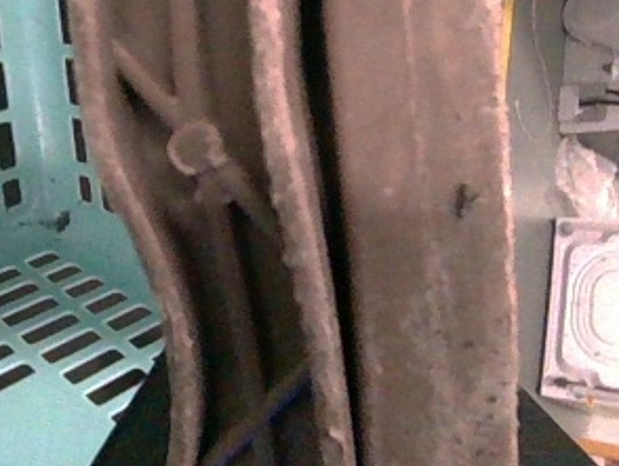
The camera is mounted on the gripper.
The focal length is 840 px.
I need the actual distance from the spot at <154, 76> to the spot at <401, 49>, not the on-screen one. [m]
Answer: 0.022 meters
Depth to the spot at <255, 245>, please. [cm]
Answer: 7.6 centimeters
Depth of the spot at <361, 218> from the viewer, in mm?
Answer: 70 millimeters
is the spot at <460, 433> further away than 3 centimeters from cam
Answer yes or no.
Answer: Yes
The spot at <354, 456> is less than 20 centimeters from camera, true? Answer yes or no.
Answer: Yes
